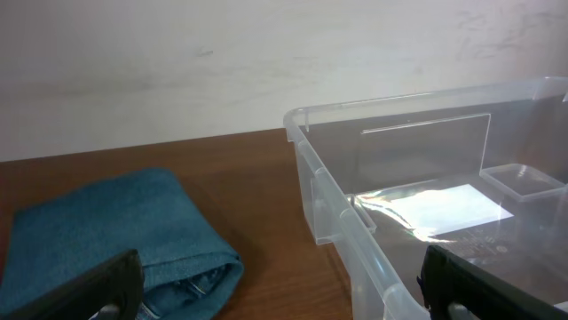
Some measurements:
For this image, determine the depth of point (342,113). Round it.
about 0.35 m
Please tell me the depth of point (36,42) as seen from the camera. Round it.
about 0.48 m
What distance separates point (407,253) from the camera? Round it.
about 0.31 m
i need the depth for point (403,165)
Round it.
about 0.40 m
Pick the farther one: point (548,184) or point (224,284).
point (548,184)
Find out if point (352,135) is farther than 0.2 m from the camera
yes
